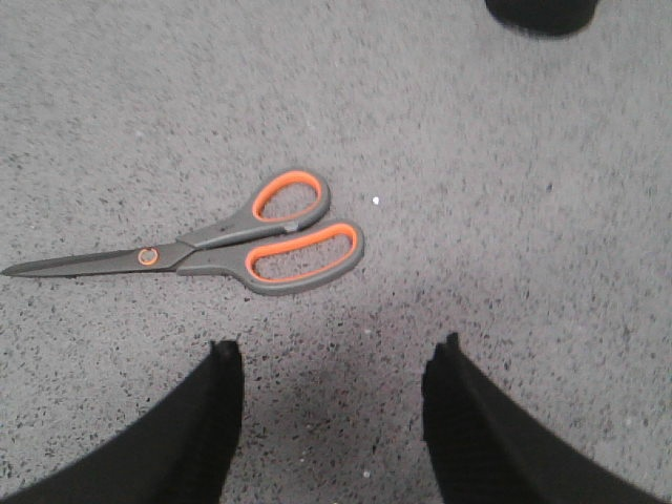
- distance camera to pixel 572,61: 371mm
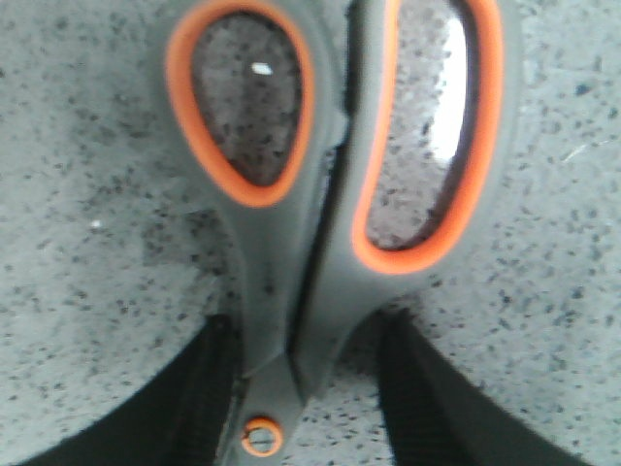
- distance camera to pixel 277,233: 108mm
